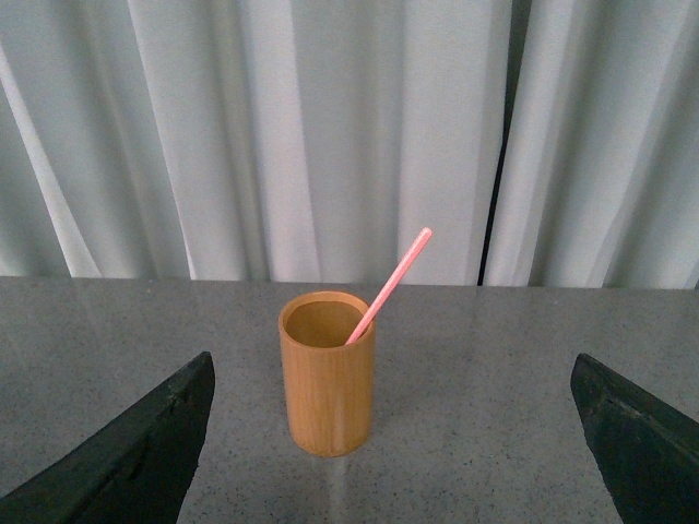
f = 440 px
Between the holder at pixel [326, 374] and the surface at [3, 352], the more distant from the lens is the surface at [3, 352].
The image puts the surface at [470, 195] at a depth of 57.1 centimetres.
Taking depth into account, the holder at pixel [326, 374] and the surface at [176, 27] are 41.6 centimetres apart.
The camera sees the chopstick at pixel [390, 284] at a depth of 33.5 centimetres.
